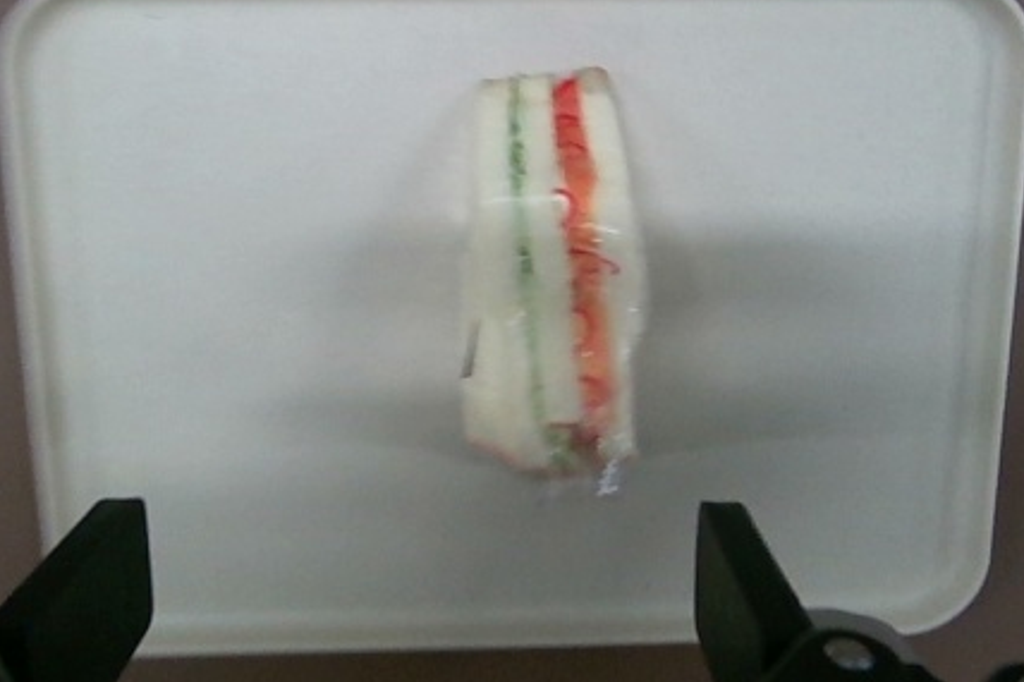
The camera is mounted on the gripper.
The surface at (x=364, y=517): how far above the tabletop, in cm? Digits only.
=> 0.0
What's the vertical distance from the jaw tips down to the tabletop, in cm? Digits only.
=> 19.3
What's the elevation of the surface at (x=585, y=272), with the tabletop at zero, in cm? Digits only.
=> 3.4
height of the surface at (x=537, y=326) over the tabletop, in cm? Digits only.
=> 4.0
